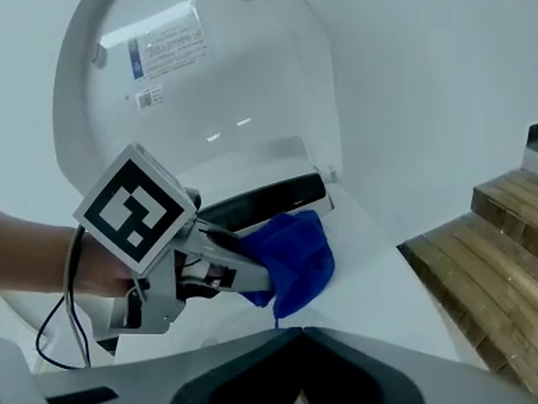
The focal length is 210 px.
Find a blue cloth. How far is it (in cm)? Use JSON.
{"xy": [291, 245], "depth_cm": 21.4}
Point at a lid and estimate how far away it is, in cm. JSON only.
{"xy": [194, 53], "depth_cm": 26.0}
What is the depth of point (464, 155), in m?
0.575
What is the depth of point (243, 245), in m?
0.210
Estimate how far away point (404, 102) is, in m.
0.452
